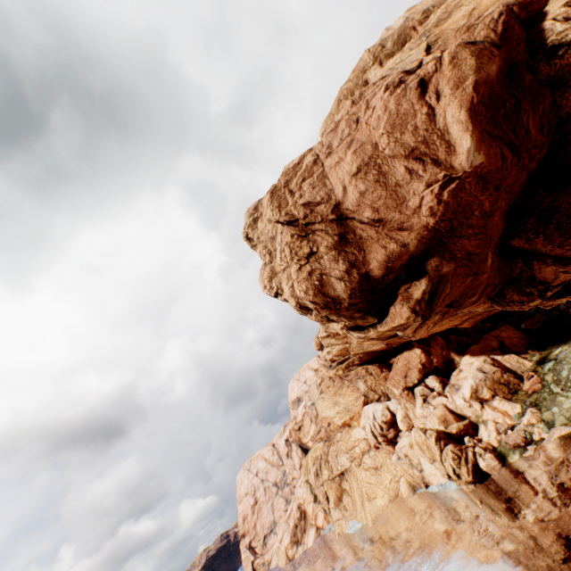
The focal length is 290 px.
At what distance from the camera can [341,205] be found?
1911 centimetres

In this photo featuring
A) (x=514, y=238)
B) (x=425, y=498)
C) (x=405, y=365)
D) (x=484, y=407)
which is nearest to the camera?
(x=514, y=238)

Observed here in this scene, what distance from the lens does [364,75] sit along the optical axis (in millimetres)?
29125

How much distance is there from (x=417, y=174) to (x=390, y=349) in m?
50.7

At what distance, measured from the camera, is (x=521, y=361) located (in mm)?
42844

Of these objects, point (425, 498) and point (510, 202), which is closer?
point (510, 202)

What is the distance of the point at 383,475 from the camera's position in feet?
185

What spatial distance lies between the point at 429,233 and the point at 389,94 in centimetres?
856

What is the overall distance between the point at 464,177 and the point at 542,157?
8.99m

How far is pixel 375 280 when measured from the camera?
19906mm

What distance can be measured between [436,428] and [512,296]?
1095 inches

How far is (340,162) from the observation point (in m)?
18.7

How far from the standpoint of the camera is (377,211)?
17.7 m

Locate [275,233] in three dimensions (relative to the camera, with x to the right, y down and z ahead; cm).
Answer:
(-93, -471, 2578)

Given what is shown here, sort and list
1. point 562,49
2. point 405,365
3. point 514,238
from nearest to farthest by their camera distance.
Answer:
point 562,49, point 514,238, point 405,365

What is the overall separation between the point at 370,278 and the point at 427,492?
4382cm

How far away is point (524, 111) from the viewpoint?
15.8 metres

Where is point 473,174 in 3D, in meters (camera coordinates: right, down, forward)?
(10.00, -5.91, 15.20)

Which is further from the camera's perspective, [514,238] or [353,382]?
[353,382]

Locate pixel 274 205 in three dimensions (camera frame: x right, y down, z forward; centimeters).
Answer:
(-84, -604, 2158)

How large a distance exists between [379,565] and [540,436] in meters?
26.9

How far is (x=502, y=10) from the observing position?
15391 millimetres

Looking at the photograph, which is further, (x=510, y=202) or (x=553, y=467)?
(x=553, y=467)
